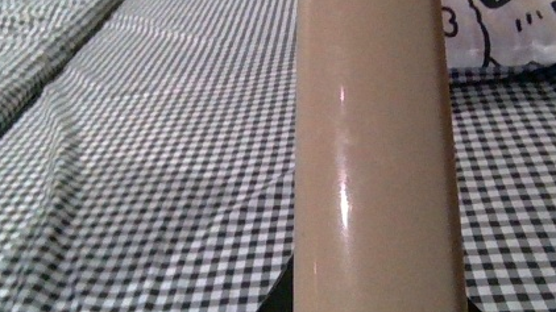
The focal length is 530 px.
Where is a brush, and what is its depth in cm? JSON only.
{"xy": [373, 90], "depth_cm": 8.0}
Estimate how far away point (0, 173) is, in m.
0.848
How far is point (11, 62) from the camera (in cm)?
107.6
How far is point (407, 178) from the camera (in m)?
0.076
